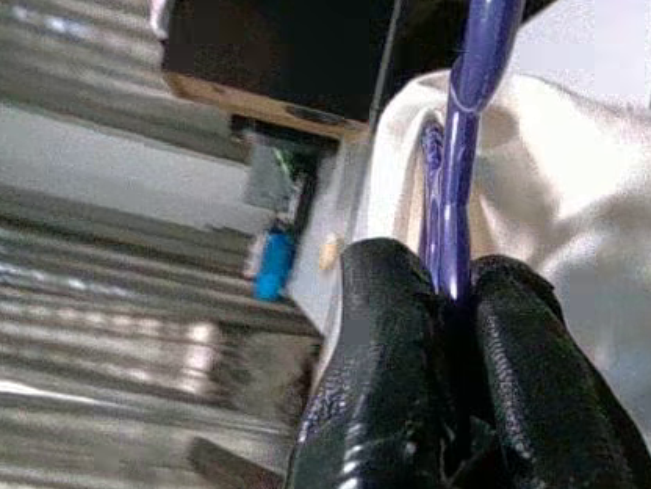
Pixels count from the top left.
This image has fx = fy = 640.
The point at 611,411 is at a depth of 6.3cm.
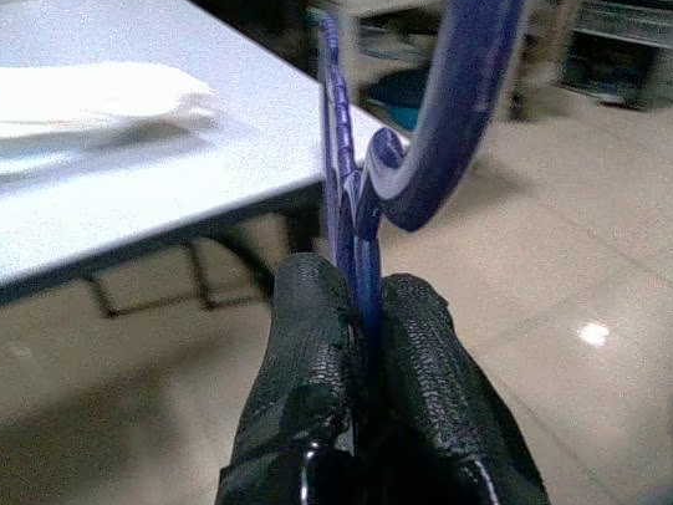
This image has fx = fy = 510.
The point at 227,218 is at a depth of 29.6cm.
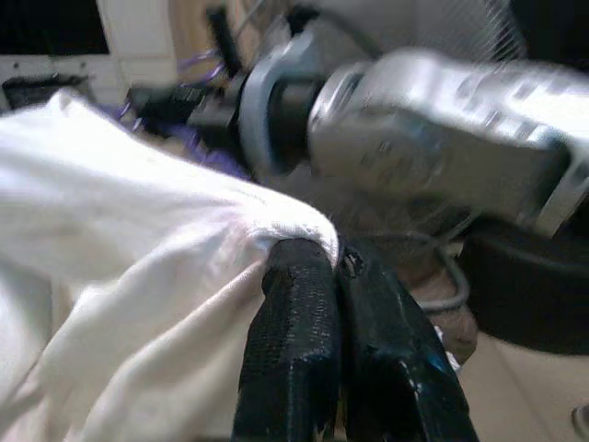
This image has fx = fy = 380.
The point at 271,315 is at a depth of 6.7cm.
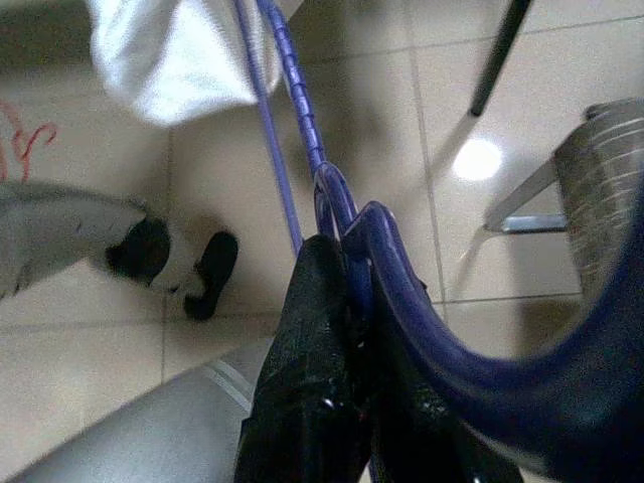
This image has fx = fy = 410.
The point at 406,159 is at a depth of 77.3cm.
